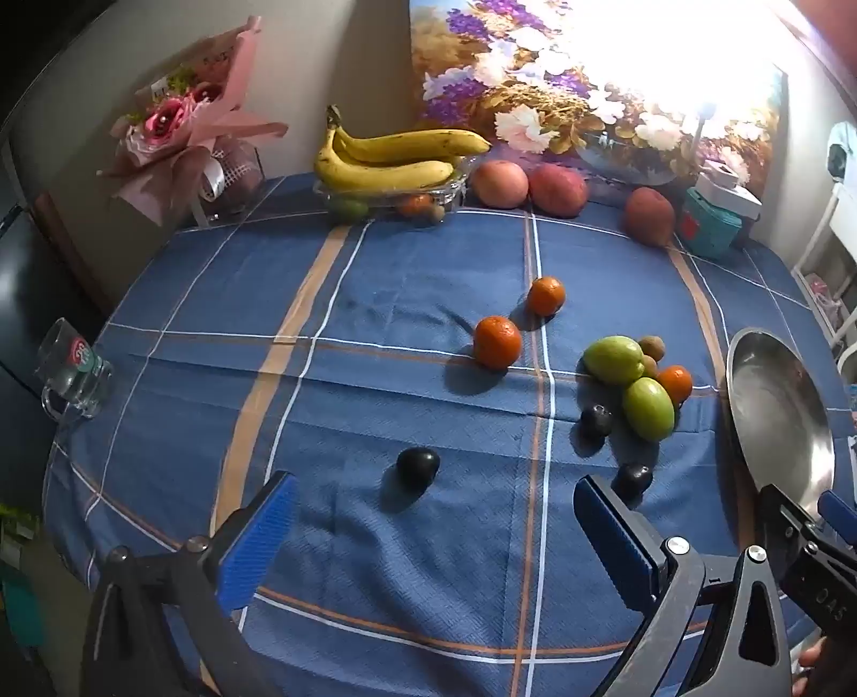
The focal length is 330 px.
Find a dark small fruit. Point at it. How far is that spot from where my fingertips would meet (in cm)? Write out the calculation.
Where the fingertips would meet: pixel (433, 462), depth ~ 13.1 cm
Dark small fruit: pixel (418, 465), depth ~ 20.5 cm
Ahead = object depth - fingertip depth = 20.5 - 13.1 = 7.4 cm
Right of the fingertips ~ -1.0 cm
Down from the fingertips ~ 2.2 cm
Total distance = sqrt(ahead**2 + right**2 + down**2) = sqrt(7.4**2 + (-1.0)**2 + 2.2**2) = 7.8 cm
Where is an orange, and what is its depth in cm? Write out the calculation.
Position in the image: (498, 342)
Edge pixels: (497, 316), (497, 370)
Span in pixels = 370 - 316 = 54 px
True span ~ 4.1 cm
Depth = focal length * true span / span in pixels = 330 * 4.1 / 54 = 25.1 cm
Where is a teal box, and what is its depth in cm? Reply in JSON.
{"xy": [700, 233], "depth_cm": 32.2}
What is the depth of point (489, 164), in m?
0.353
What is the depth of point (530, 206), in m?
0.390
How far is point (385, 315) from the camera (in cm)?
29.3
